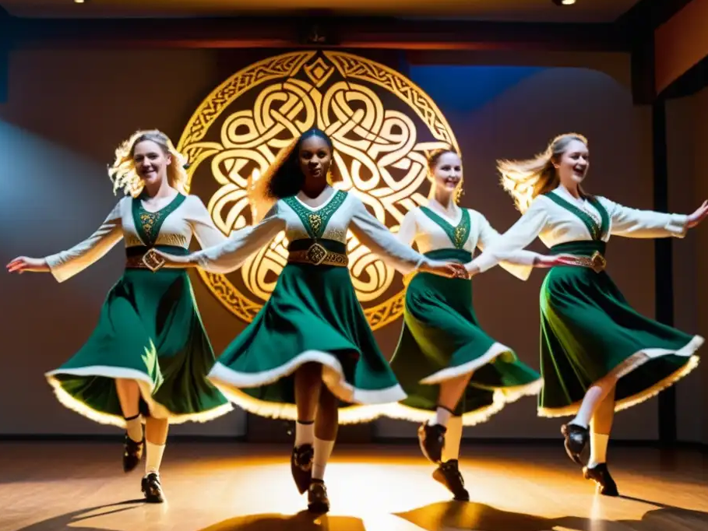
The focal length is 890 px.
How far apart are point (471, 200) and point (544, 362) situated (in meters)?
2.08

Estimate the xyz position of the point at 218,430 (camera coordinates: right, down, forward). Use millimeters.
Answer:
(-879, 1073, 5780)

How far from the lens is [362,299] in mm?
5645

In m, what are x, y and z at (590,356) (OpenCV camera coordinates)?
(0.98, 0.38, 3.71)

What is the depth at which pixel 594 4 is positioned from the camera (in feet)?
18.2

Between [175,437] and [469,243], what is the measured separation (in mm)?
2765

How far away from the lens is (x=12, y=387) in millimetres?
5771

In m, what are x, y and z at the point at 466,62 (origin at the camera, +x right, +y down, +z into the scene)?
(0.75, -1.36, 5.99)

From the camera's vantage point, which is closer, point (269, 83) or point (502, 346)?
point (502, 346)

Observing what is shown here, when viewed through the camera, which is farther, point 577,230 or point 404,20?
point 404,20

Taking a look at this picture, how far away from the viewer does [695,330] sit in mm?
5862

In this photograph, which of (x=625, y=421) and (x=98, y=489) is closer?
(x=98, y=489)

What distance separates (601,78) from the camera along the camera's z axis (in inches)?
236

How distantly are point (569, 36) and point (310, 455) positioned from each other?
12.5 feet

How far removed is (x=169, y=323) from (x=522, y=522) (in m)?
1.57

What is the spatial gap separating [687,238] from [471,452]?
2.07 metres

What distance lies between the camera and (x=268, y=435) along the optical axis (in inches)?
222

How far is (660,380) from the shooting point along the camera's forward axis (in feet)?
12.5

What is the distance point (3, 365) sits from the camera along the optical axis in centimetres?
577

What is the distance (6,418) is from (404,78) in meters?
3.38

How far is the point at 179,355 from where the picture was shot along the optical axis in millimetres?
3591
